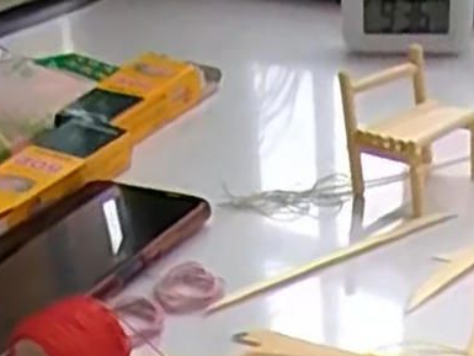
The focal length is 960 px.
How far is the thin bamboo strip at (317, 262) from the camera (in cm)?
42.7
